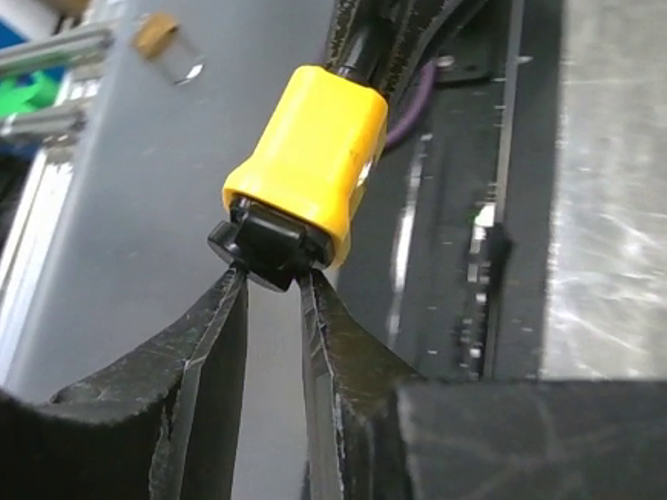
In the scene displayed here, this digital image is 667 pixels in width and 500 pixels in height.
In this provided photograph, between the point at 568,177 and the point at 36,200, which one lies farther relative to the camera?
the point at 36,200

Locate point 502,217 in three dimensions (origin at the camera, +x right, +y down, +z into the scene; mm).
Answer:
(122, -24, 446)

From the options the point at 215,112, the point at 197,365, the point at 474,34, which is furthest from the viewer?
the point at 215,112

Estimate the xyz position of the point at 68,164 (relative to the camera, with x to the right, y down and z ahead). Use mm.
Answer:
(-324, -104, 712)

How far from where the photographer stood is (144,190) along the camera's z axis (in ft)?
2.054

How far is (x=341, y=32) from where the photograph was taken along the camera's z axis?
146 millimetres

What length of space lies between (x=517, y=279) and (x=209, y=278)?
26.7 centimetres

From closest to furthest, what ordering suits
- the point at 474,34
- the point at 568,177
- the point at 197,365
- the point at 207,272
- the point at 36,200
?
1. the point at 197,365
2. the point at 568,177
3. the point at 474,34
4. the point at 207,272
5. the point at 36,200

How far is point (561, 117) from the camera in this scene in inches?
17.61

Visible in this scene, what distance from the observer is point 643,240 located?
0.396m

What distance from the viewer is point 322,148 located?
127mm

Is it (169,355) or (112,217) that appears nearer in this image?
(169,355)

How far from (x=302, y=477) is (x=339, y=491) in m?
0.418

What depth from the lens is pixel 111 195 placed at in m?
0.650

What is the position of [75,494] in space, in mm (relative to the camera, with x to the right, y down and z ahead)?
(-19, 18, 44)

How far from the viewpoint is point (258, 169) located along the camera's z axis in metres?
0.125

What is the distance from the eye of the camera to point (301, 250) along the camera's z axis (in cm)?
12.7

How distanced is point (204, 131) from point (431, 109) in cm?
24.5

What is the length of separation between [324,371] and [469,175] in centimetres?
39.8

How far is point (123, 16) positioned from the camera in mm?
753

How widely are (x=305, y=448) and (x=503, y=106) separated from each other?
300 millimetres

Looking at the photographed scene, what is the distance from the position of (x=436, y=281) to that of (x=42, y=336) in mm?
432

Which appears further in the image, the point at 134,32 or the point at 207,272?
the point at 134,32
